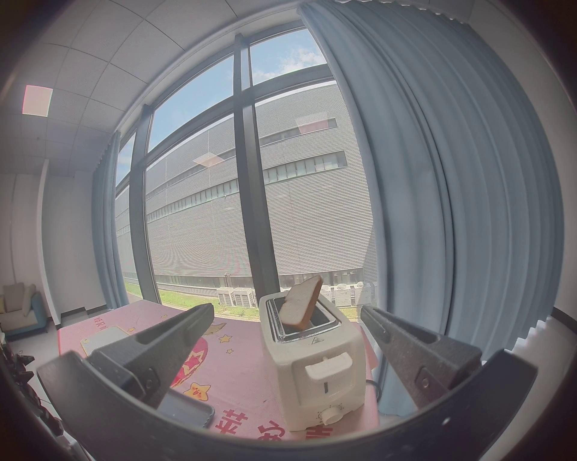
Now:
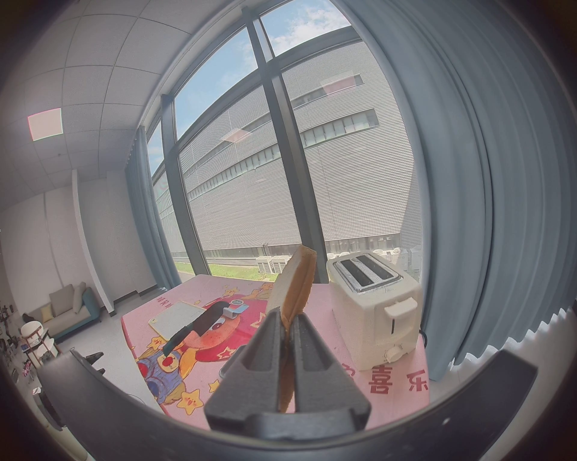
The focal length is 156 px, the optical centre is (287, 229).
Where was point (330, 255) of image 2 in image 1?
[286, 289]
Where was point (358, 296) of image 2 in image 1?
[276, 347]
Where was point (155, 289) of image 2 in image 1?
[104, 309]
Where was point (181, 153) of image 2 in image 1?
[148, 168]
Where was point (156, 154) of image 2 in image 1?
[124, 164]
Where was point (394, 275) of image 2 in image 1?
[330, 320]
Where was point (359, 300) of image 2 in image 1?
[275, 353]
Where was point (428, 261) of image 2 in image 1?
[385, 297]
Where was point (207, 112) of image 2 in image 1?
[178, 130]
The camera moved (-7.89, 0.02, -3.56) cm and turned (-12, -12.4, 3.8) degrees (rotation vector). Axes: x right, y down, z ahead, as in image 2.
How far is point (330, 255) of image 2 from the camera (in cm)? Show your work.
Same point in image 1: (286, 289)
Lens distortion: small
With the camera's turn undone = (286, 289) rotated by (12, 12.4, -3.8) degrees = (322, 254)
Parallax in x = 322 − 330 = -8 px, too small to triangulate
Estimated depth ≈ 94.7 cm
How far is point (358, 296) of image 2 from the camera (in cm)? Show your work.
Same point in image 1: (276, 347)
Lens distortion: too large to triangulate
Estimated depth ≈ 22.3 cm
